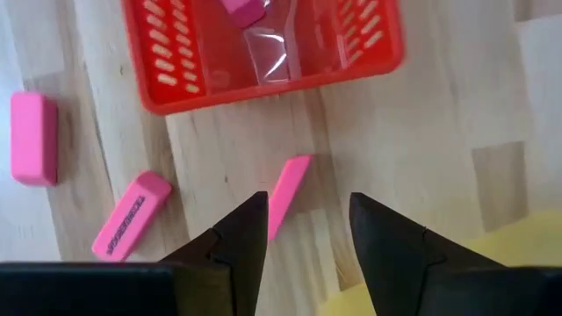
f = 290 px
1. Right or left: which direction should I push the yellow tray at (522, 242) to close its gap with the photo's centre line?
Left.
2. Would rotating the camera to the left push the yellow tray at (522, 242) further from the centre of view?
Yes.
